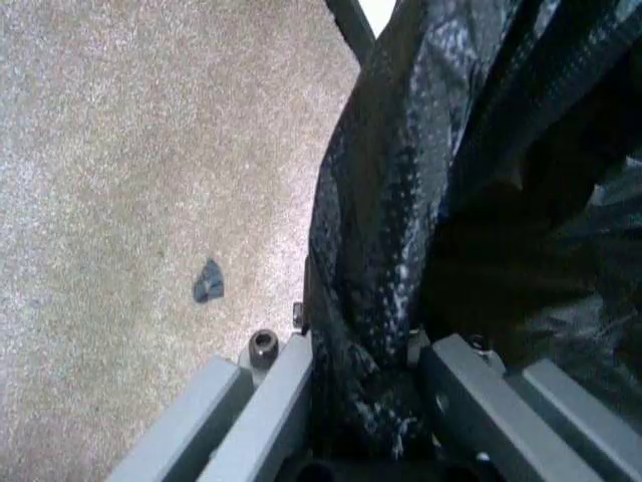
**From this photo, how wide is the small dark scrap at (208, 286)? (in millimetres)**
37 millimetres

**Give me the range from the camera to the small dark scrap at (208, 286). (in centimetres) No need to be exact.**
44 centimetres

